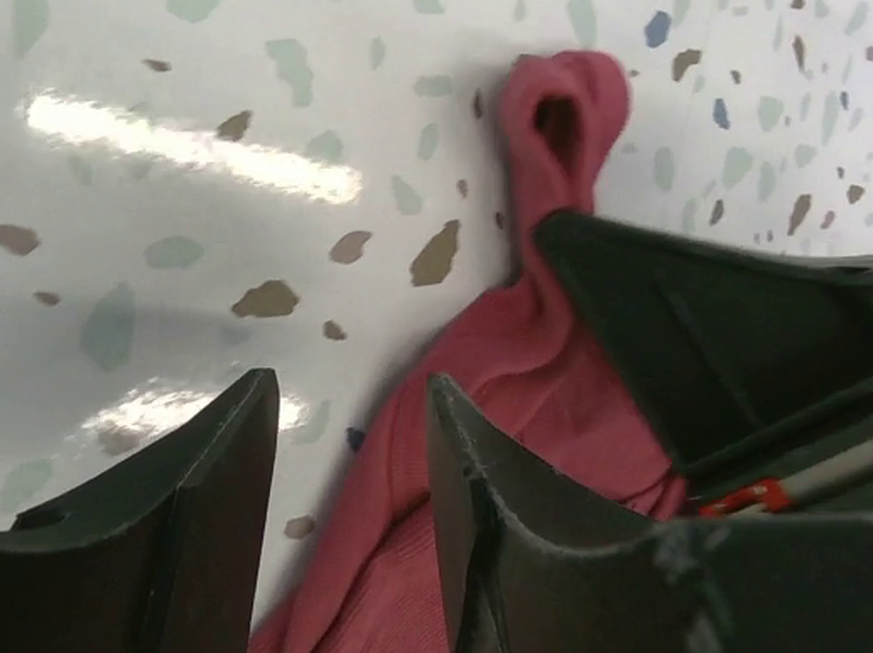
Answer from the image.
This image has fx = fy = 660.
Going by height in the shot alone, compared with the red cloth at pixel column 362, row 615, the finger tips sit higher.
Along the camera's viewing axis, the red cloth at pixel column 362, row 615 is 21.0 cm out.
